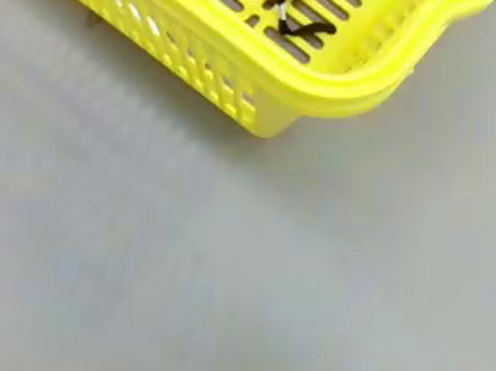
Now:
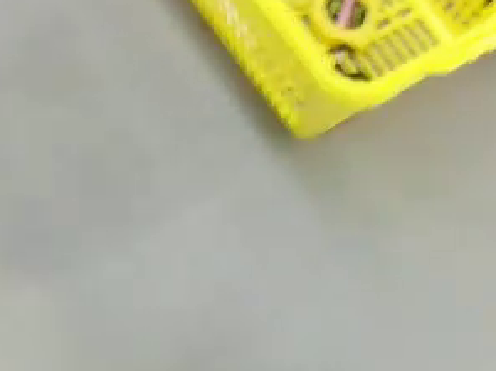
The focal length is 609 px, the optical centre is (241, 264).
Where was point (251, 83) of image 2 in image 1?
[175, 75]
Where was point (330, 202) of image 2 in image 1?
[330, 212]
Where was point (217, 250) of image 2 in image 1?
[201, 326]
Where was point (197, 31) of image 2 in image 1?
[82, 32]
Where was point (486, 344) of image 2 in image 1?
out of view
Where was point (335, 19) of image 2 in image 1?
out of view
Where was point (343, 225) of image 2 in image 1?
[357, 238]
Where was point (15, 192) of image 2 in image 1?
out of view
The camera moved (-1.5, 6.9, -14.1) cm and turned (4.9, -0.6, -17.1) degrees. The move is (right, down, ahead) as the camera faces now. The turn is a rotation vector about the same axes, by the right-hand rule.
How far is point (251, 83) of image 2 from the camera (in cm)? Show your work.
In image 1: (175, 75)
Lens distortion: too large to triangulate
Depth by eye ≈ 50.8 cm
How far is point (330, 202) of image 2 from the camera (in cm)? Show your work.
In image 1: (330, 212)
Lens distortion: small
Corrected for the turn = (330, 212) rotated by (-4.9, 0.6, 17.1) degrees = (340, 293)
Disparity in y = 293 − 202 = 91 px
Pixels from centre = 293 − 264 = 29 px
Depth = (focal length × move down − pixels from centre × move ahead) ÷ disparity = (609 × 6.9 − 29 × (-14.1)) ÷ 91 = (4202.1 − (-408.9)) ÷ 91 = 4611 ÷ 91 = 50.7 cm
